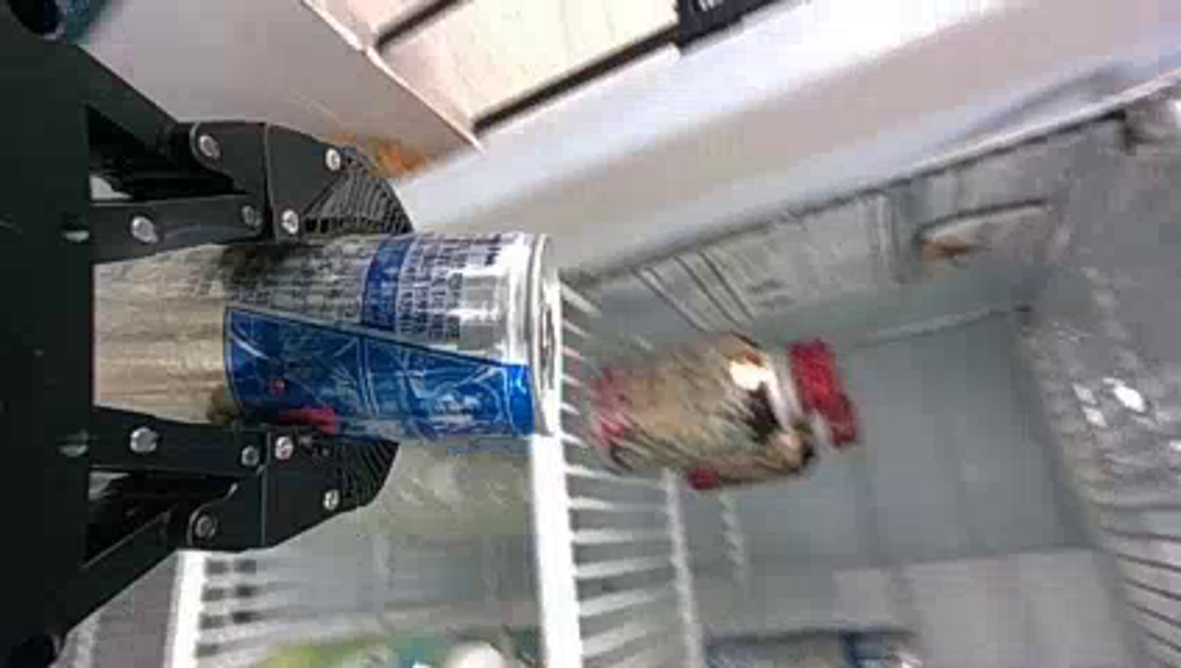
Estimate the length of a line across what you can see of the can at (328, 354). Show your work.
Actual span ~ 4.3 cm
Edges: (328, 243), (328, 430)
Apparent span = 430 - 243 = 187 px
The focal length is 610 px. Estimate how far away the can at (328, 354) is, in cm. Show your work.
Distance from the camera = focal length * actual span / apparent span = 610 * 4.3 / 187 = 14.0 cm
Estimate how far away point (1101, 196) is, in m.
0.302
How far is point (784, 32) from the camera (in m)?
0.242
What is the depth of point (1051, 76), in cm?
23.8
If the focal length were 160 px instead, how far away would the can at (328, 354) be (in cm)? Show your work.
Distance from the camera = focal length * actual span / apparent span = 160 * 4.3 / 187 = 3.7 cm
